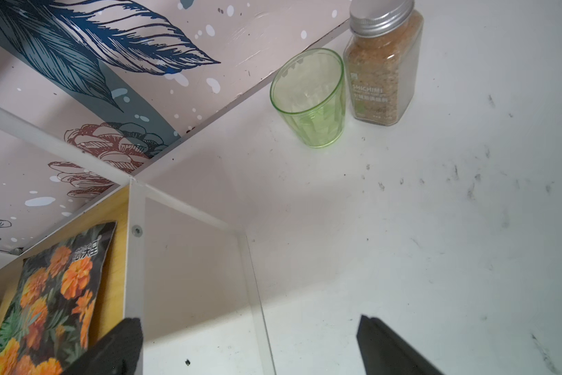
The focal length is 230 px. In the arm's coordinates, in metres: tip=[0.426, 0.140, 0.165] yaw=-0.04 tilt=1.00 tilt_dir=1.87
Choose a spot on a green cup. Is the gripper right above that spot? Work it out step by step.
Green cup: at (305, 112)
Going straight down, the gripper lands at: (325, 324)
Error right in the image ≈ 0.022 m (measured parallel to the ground, though from here the point appears left of the landing spot)
Error up in the image ≈ 0.167 m
Image right, in the arm's axes = (cos(yaw), sin(yaw)) = (cos(-0.04), sin(-0.04)) = (0.999, -0.040)
Image up, in the arm's axes = (-sin(yaw), cos(yaw)) = (0.040, 0.999)
Move = error right × image right + error up × image up = 0.022 × (0.999, -0.040) + 0.167 × (0.040, 0.999) = (0.029, 0.166) m
New position = tip + move = (0.426, 0.140) + (0.029, 0.166) = (0.455, 0.306) m
Distance to move = √(0.029² + 0.166²) = 0.169 m
Lined up (within 0.02 m)? 0.169 ≥ 0.02, so no
